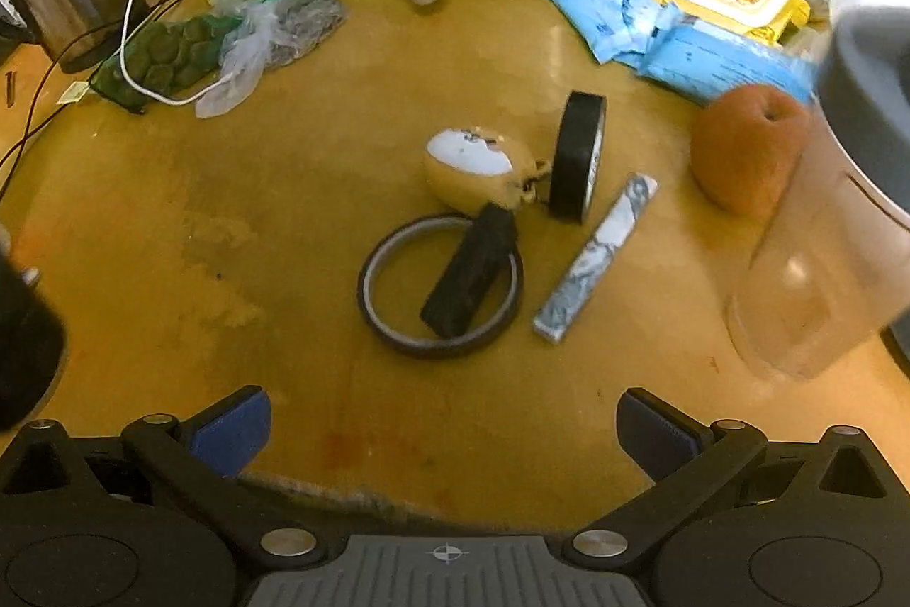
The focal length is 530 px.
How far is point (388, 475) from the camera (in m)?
0.243
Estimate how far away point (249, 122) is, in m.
0.395
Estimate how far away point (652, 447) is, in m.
0.108
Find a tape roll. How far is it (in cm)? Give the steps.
Pixel: (584, 118)
Edge pixels: (566, 220), (587, 93)
Apparent span = √((587 − 566)² + (220 − 93)²) = 129 px
Real span ≈ 6.6 cm
Distance = focal length × real span / apparent span = 530 × 6.6 / 129 = 27.1 cm
